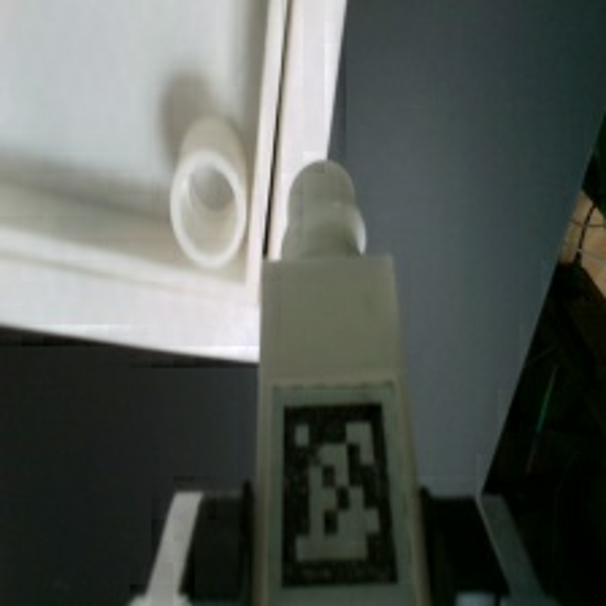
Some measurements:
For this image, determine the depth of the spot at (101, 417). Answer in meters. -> Its depth is about 0.254 meters.
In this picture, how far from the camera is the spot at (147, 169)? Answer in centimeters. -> The spot at (147, 169) sits about 20.8 centimeters away.
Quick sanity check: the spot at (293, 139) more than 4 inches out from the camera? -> Yes.
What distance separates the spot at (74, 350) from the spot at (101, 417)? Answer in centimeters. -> Roughly 2.9 centimeters.
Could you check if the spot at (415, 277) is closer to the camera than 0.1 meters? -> No.
